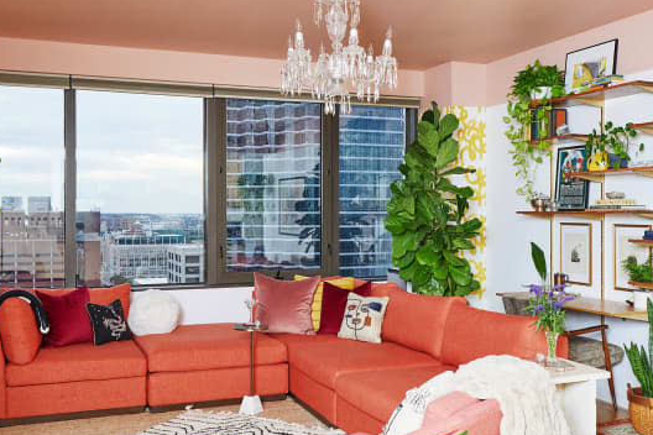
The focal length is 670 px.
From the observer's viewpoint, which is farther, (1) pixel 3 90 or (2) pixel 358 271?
(2) pixel 358 271

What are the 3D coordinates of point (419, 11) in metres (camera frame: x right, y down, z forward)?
(0.62, -1.38, 4.51)

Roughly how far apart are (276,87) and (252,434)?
3.07 meters

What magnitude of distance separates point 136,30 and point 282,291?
2222 millimetres

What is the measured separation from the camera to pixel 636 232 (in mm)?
4798

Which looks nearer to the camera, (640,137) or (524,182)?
(640,137)

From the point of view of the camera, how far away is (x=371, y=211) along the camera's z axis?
6.36m

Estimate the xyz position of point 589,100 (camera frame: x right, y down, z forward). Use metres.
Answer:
(1.91, -0.85, 4.99)

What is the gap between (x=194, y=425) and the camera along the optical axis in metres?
4.18

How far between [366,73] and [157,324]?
2.60m

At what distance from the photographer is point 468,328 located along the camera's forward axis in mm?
3988

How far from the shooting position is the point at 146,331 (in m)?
4.96

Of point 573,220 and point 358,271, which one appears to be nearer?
point 573,220

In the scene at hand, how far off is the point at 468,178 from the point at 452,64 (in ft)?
3.32

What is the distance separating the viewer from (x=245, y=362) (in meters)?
4.67

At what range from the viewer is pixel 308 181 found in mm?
6148

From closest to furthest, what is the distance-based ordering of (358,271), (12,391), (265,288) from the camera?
(12,391) → (265,288) → (358,271)

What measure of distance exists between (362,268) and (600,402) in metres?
2.30

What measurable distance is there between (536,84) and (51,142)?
386 cm

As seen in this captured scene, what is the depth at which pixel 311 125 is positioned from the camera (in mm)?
6168

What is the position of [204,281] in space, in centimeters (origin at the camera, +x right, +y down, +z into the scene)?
(-106, 55, 577)

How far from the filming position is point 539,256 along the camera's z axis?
17.2 feet

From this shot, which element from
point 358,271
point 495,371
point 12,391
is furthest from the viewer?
point 358,271
